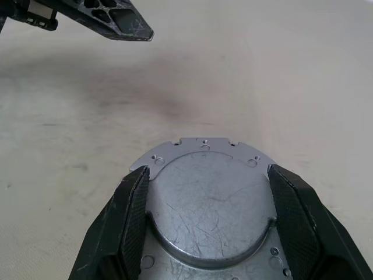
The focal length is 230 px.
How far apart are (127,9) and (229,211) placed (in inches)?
4.51

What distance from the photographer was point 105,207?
0.248 ft

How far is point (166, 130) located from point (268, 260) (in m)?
0.110

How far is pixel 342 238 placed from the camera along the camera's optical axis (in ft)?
0.207

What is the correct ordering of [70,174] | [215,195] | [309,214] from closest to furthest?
[309,214] → [215,195] → [70,174]

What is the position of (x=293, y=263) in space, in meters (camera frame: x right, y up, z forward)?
(0.036, -0.041, 0.075)

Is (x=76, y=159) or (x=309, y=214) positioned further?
(x=76, y=159)

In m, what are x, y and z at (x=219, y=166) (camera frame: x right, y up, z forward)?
(0.017, -0.013, 0.108)

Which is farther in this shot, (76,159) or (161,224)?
(76,159)

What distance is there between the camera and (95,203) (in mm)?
130

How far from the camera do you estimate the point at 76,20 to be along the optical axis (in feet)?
0.407

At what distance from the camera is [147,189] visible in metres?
0.100

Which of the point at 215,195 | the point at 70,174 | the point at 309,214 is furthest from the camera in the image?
the point at 70,174

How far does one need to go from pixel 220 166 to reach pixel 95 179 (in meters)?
0.081

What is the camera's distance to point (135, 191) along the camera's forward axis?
8.3 cm

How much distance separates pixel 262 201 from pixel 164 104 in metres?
0.121

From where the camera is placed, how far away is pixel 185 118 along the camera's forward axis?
0.180m

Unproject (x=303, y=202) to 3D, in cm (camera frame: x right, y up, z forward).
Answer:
(3.8, -2.1, 7.3)

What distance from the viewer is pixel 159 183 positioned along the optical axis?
0.102 metres

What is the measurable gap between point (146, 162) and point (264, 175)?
5.6 cm

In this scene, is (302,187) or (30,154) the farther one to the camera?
(30,154)

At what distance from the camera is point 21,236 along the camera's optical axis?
0.373 ft

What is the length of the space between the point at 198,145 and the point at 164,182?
29 mm
